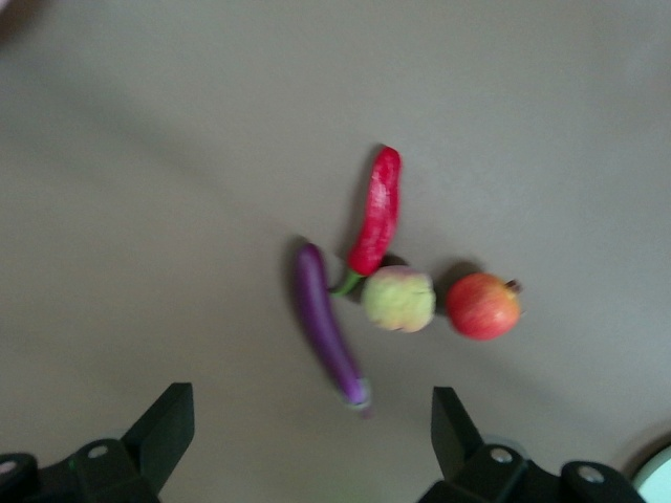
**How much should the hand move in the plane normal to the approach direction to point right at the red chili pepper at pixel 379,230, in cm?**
You'd move 5.1 centimetres right and 6.6 centimetres up.

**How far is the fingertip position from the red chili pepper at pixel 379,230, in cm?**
27.2 centimetres away.

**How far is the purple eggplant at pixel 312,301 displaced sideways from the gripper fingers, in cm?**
Best guess: 1.7 centimetres left.

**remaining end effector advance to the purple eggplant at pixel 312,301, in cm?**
Estimated 26.1 centimetres.

